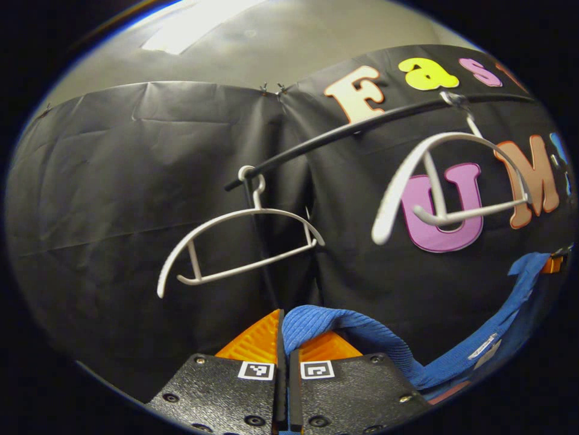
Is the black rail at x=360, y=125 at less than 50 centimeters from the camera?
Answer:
yes
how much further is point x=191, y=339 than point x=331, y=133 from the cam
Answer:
11.3 centimeters
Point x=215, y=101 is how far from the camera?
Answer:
59.0 centimeters
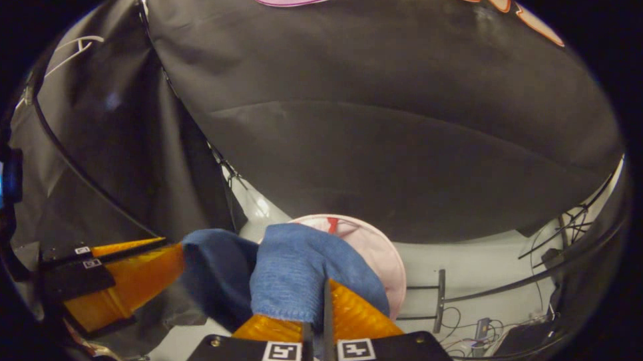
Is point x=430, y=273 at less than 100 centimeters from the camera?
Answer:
yes
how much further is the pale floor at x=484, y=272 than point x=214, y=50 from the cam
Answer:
20.4 centimeters
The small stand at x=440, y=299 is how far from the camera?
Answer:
56.9 centimeters
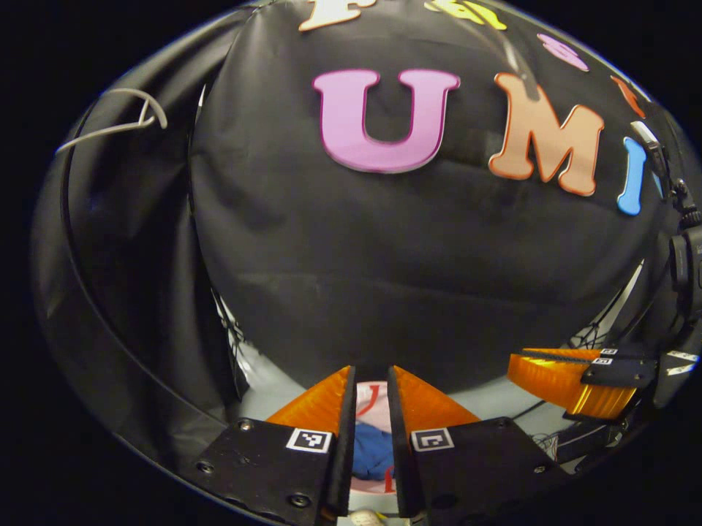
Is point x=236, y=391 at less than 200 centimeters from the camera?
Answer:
yes
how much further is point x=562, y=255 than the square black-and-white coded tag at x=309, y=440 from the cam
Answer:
38.0 centimeters
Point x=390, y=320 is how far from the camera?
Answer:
58.4 centimeters
